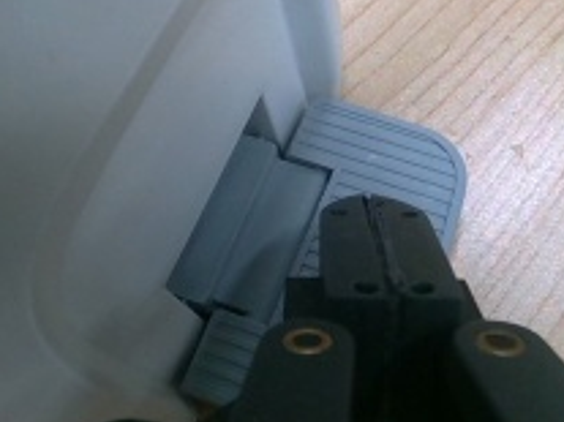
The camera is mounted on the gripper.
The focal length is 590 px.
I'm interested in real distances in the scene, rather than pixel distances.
A straight line from the spot at <508, 118> to the spot at <440, 333> would be 0.077 m long.
The spot at <467, 134> has a depth from the camera of 0.134 m.
The camera sees the spot at <295, 333> at a depth of 0.071 m.
The photo places the spot at <508, 118> at a depth of 0.134 m.
From the viewpoint of this photo, the spot at <306, 28> is 0.110 m away.
The spot at <456, 31> is at a depth of 0.147 m.
